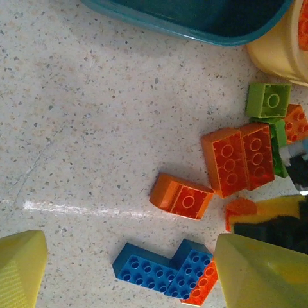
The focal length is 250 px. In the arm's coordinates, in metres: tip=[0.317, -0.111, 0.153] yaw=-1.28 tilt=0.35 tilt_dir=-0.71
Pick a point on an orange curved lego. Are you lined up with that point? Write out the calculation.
Orange curved lego: pixel (181, 195)
Spot straight below the gripper: (84, 148)
Gap right in the picture ~ 0.089 m
Gap up in the picture ~ -0.049 m
Picture right, in the arm's axes = (cos(yaw), sin(yaw)) = (cos(-1.28), sin(-1.28)) = (0.287, -0.958)
Picture up, in the arm's axes = (-sin(yaw), cos(yaw)) = (0.958, 0.287)
Move = gap right * picture right + gap up * picture up = 0.089 * (0.287, -0.958) + (-0.049) * (0.958, 0.287) = (-0.021, -0.099) m
Target = tip + move = (0.317, -0.111) + (-0.021, -0.099) = (0.296, -0.210) m
Distance to move = sqrt((-0.021)**2 + (-0.099)**2) = 0.101 m
Lined up (within 0.02 m)? 0.101 >= 0.02, so no
